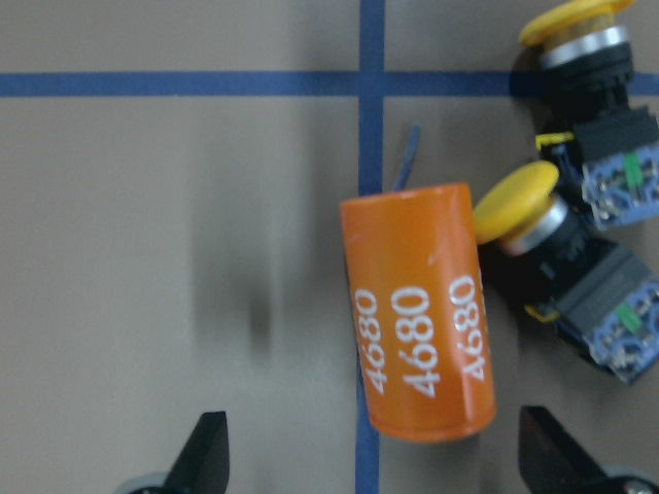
Operator: If a strip of tape covers one side edge of the picture far enough to hide the orange cylinder @ (x=408, y=239) but not the yellow button @ (x=522, y=192), which edge is it on: left or right?
Robot: Left
Operator: Which way would a fan aimed from the orange cylinder @ (x=408, y=239) at the yellow button @ (x=522, y=192) push the air, left or right as seen by the camera?
Robot: Right
